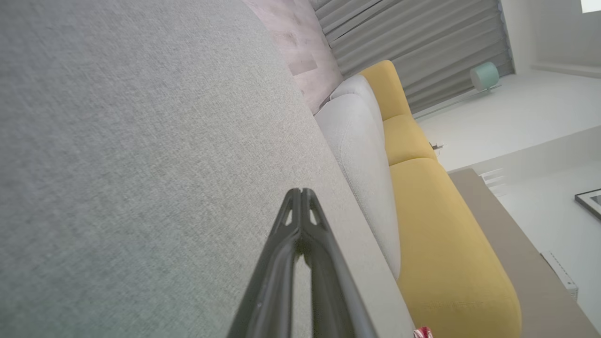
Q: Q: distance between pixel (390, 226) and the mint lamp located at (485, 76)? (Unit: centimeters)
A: 283.2 cm
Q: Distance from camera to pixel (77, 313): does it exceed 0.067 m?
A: yes
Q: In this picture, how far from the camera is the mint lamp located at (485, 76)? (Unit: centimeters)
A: 253.4 cm
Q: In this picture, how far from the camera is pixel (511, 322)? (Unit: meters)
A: 0.682 m
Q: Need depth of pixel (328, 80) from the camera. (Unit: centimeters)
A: 243.1 cm
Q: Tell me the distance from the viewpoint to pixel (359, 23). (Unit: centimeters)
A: 303.8 cm
